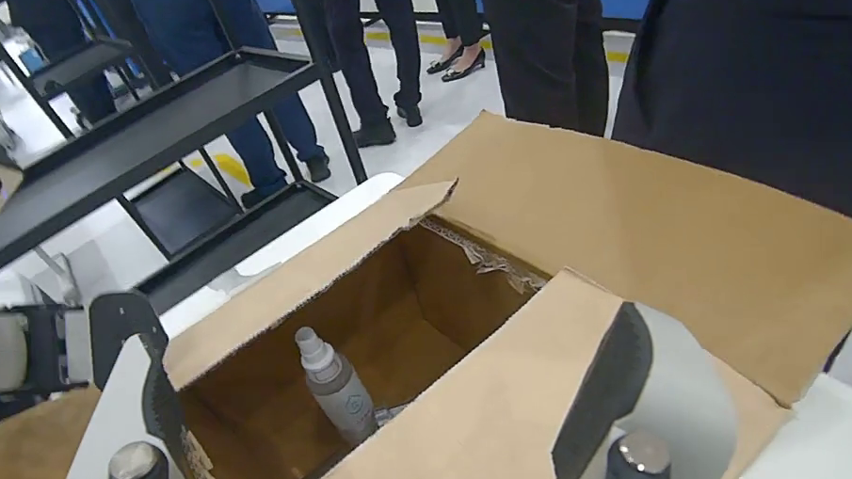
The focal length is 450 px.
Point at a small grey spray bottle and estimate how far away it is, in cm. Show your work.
Position in the image: (336, 386)
Edge pixels: (314, 396), (355, 371)
Span in pixels = √((355 - 314)² + (396 - 371)²) = 48 px
Physical span ≈ 3.4 cm
Distance = focal length · physical span / span in pixels = 450 · 3.4 / 48 = 31.9 cm
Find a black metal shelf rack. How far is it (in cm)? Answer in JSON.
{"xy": [125, 151], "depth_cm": 68.5}
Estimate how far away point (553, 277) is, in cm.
26.4
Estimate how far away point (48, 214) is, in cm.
59.7
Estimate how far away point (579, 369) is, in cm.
20.5
